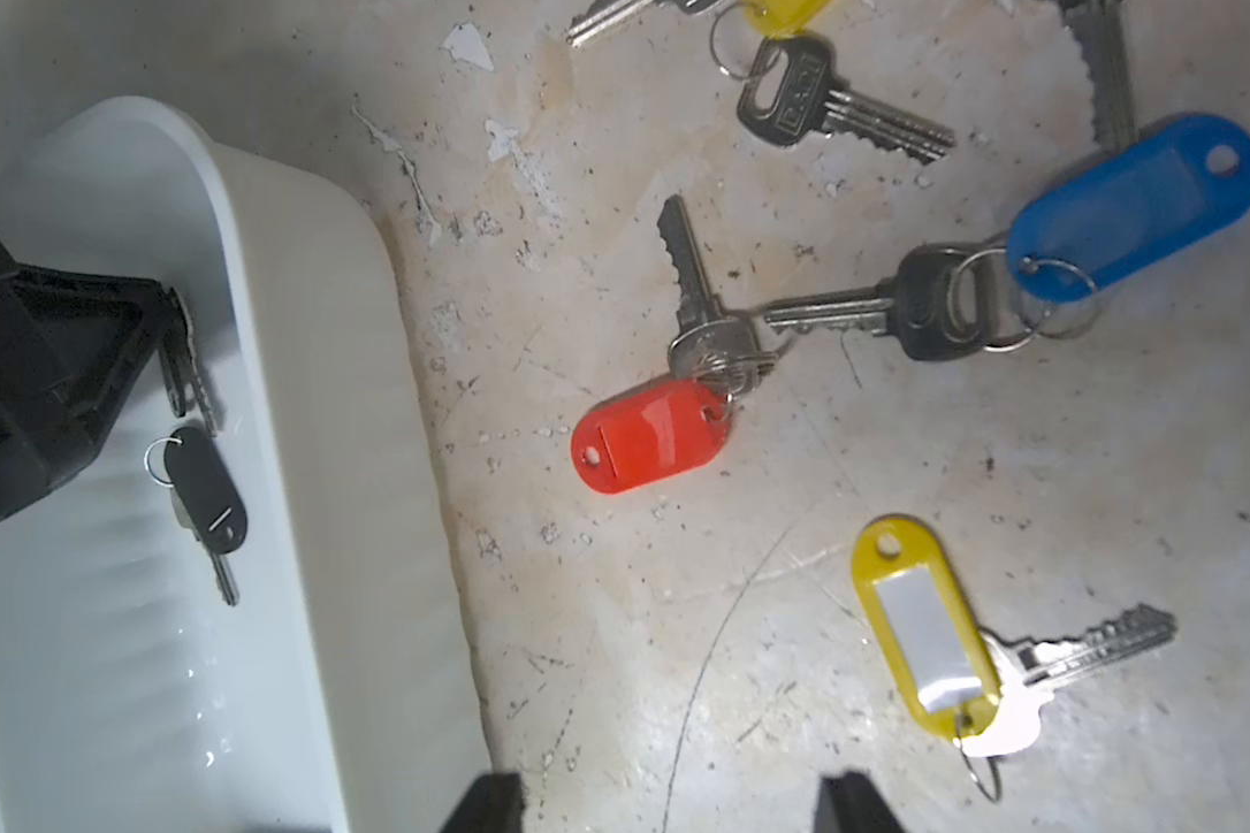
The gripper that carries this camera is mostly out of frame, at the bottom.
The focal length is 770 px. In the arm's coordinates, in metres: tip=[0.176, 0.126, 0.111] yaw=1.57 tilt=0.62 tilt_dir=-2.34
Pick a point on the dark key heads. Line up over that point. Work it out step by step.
Dark key heads: at (793, 92)
Spot straight below the gripper: (840, 586)
Error right in the picture ≈ -0.013 m
Error up in the picture ≈ 0.112 m
Picture right, in the arm's axes = (cos(yaw), sin(yaw)) = (cos(1.57), sin(1.57)) = (0.001, 1.000)
Picture up, in the arm's axes = (-sin(yaw), cos(yaw)) = (-1.000, 0.001)
Move = error right × picture right + error up × picture up = -0.013 × (0.001, 1.000) + 0.112 × (-1.000, 0.001) = (-0.112, -0.013) m
New position = tip + move = (0.176, 0.126) + (-0.112, -0.013) = (0.064, 0.113) m
Distance to move = √((-0.112)² + (-0.013)²) = 0.113 m
Lined up already (within 0.02 m)? 0.113 ≥ 0.02, so no
